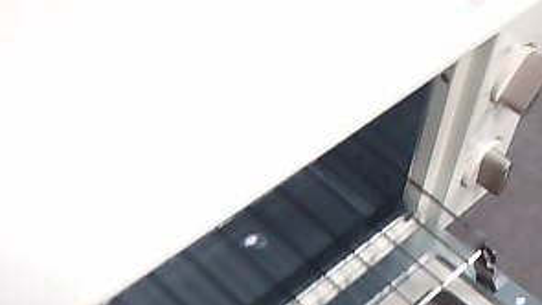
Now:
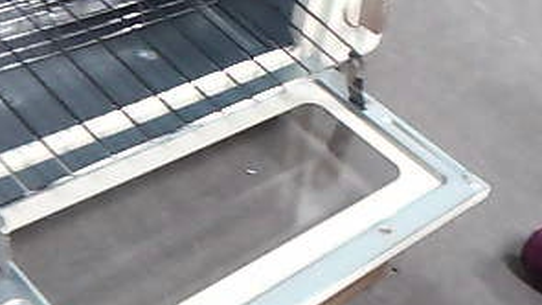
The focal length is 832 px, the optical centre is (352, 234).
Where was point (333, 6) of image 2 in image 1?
[450, 181]
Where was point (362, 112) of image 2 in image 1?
[494, 296]
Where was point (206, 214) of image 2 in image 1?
out of view
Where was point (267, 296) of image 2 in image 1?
out of view
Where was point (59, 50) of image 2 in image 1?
hidden
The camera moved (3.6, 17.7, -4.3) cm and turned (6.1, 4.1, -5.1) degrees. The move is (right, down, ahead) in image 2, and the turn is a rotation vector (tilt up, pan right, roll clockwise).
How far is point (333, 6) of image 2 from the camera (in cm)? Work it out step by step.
Match in image 1: (450, 181)
Lens distortion: small
Corrected for the turn = (450, 181) rotated by (-6.1, -4.1, 5.1) degrees = (390, 276)
Shift in y = 276 − 6 = 270 px
Pixels from centre = 276 − 234 = 42 px
Depth = (focal length × move down − pixels from centre × move ahead) / shift = (832 × 17.7 − 42 × (-4.3)) / 270 = (14726.4 − (-180.6)) / 270 = 14907 / 270 = 55.2 cm
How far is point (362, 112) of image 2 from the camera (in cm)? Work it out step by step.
Match in image 1: (494, 296)
Lens distortion: small
Corrected for the turn = (494, 296) rotated by (-6.1, -4.1, 5.1) degrees = (425, 395)
Shift in y = 395 − 112 = 283 px
Pixels from centre = 395 − 234 = 161 px
Depth = (focal length × move down − pixels from centre × move ahead) / shift = (832 × 17.7 − 161 × (-4.3)) / 283 = (14726.4 − (-692.3)) / 283 = 15418.7 / 283 = 54.5 cm
